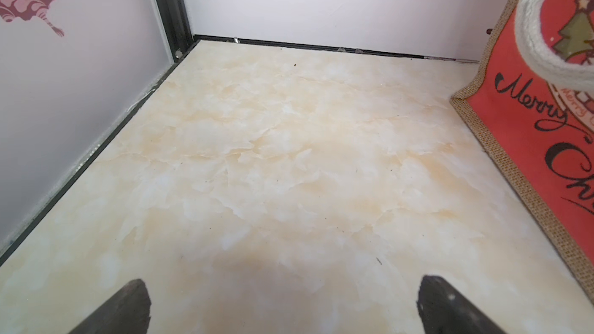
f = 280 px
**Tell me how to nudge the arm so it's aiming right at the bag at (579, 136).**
Right by 19.7 cm, up by 0.5 cm.

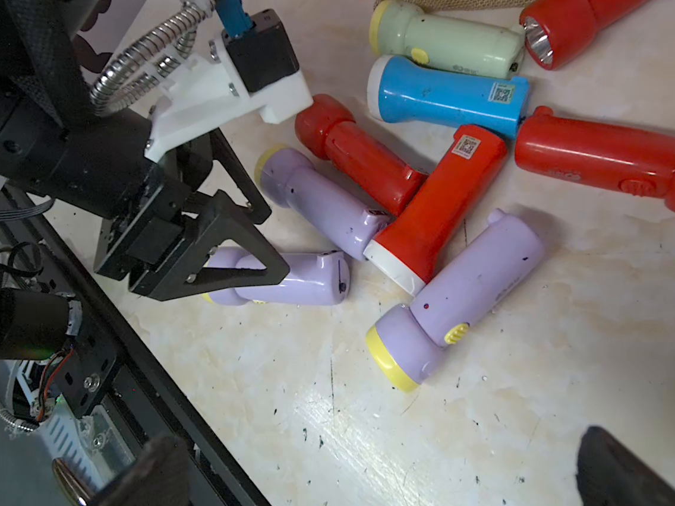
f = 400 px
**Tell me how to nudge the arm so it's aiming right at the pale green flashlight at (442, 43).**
Right by 4.3 cm, up by 7.0 cm.

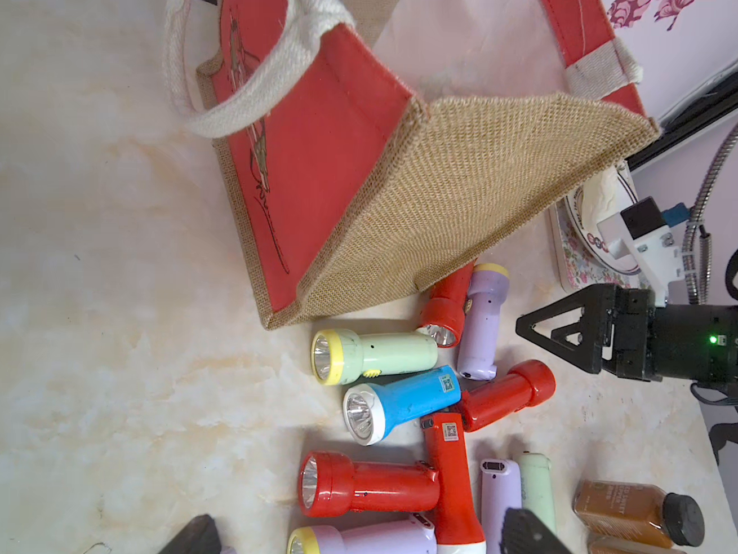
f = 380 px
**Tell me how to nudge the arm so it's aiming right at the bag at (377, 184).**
Right by 0.9 cm, up by 6.5 cm.

